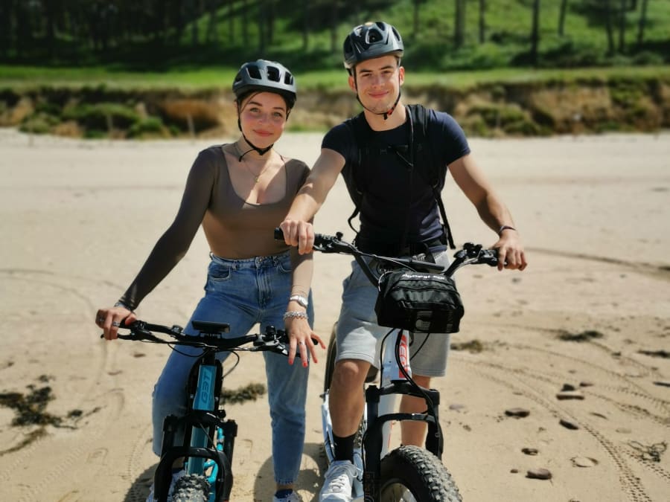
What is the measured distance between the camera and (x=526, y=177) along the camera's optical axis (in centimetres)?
1753

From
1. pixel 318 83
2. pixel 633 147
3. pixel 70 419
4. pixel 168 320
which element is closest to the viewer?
pixel 70 419

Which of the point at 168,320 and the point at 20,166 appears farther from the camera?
the point at 20,166

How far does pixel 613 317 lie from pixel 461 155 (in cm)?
441

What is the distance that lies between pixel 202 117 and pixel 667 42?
129 ft

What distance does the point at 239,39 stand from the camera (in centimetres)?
6328

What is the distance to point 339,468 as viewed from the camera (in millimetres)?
3096

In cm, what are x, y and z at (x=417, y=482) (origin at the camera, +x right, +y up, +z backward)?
(30, -85, -246)

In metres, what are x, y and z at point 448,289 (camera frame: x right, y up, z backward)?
(0.43, -0.15, -2.55)

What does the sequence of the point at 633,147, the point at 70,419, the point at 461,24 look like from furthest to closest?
1. the point at 461,24
2. the point at 633,147
3. the point at 70,419

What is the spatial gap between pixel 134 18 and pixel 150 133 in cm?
3613

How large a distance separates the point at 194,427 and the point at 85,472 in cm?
178

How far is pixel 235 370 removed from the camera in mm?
5637

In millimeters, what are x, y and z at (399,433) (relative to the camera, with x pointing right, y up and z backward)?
(434, -1229, -4527)

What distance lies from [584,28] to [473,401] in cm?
6282

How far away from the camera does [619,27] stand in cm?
5994

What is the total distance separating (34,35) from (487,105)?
4416 centimetres

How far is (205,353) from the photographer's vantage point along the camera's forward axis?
106 inches

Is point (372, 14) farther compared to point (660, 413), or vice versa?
point (372, 14)

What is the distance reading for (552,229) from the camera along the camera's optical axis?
11148mm

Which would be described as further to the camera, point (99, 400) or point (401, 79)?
point (99, 400)

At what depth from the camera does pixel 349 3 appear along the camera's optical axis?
65125 millimetres

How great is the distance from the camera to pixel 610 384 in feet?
17.3
